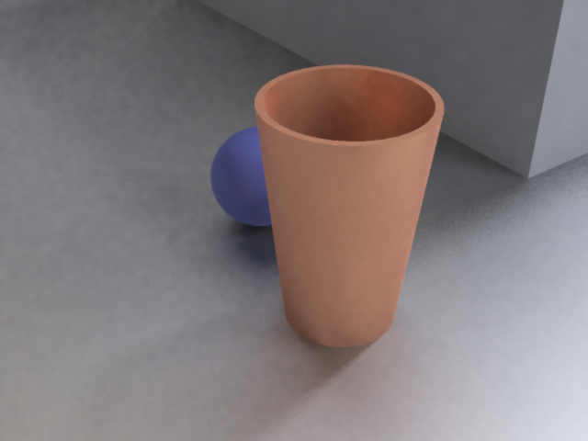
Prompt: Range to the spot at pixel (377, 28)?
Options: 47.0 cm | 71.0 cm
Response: 47.0 cm

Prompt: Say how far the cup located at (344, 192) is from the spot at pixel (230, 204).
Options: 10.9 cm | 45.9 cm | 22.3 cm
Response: 10.9 cm

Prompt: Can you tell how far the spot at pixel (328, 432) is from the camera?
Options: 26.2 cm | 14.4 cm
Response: 26.2 cm

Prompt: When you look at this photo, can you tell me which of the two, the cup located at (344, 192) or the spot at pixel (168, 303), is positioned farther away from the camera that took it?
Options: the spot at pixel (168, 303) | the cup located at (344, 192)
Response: the spot at pixel (168, 303)

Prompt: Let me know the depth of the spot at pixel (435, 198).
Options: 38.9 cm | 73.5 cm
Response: 38.9 cm

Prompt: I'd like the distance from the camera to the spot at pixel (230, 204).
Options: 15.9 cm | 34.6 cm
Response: 34.6 cm

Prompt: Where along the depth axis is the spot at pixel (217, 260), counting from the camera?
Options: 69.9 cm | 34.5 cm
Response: 34.5 cm

